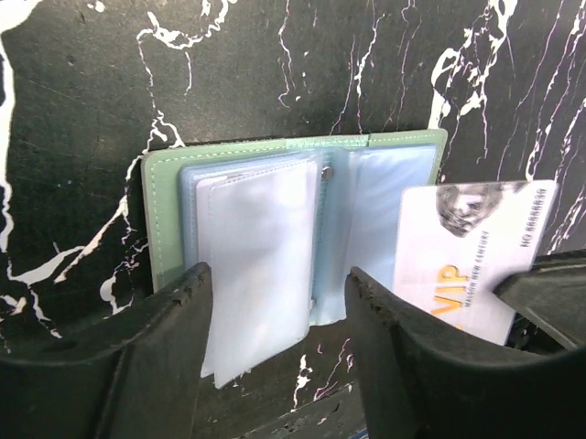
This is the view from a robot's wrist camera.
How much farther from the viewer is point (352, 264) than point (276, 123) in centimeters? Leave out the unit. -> 4.4
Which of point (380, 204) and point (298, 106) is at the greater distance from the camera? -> point (380, 204)
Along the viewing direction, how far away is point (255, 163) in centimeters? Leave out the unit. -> 14.8
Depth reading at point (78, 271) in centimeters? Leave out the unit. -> 13.3
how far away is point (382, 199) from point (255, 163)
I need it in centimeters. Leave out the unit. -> 7.4
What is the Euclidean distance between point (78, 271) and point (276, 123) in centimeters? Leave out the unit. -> 9.0
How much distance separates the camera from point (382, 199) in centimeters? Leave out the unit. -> 19.4
